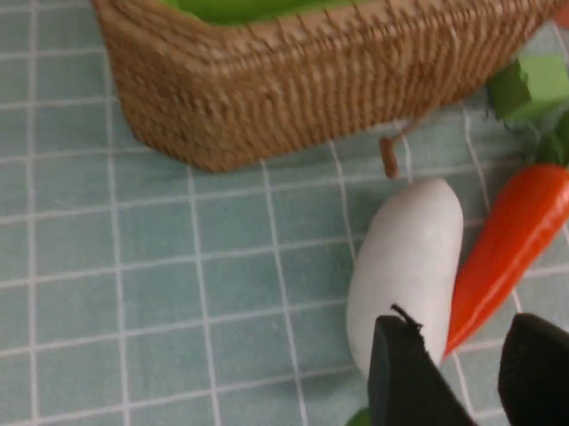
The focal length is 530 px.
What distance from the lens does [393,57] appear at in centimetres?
27.4

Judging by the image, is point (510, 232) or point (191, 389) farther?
point (510, 232)

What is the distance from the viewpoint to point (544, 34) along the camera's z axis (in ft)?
1.36

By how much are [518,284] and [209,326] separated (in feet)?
0.63

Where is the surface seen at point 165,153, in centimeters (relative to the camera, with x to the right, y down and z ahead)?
(-7.5, -3.8, 33.4)

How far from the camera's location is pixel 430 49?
27.9 cm

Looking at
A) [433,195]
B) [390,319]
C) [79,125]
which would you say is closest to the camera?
[390,319]

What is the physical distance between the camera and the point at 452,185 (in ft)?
1.18

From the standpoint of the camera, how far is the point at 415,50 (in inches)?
10.83

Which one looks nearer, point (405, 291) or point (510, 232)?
point (405, 291)

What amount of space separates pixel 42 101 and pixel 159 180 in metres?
0.09

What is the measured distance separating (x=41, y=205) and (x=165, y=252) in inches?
3.16

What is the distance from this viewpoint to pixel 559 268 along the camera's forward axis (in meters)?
0.35

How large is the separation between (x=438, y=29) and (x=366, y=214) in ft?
0.40

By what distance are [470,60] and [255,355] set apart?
20.8cm

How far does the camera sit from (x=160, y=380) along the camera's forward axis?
0.29 meters

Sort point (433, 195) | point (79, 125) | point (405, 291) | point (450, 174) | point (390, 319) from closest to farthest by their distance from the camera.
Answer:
point (390, 319) < point (405, 291) < point (433, 195) < point (79, 125) < point (450, 174)

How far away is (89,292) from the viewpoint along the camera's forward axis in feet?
0.99

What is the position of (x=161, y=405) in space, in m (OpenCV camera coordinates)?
(-0.067, 0.105, 0.288)

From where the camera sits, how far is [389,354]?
96 millimetres

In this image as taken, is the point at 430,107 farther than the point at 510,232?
Yes

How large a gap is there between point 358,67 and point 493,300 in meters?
0.15

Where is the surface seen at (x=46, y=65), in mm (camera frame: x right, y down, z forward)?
(-157, -97, 347)
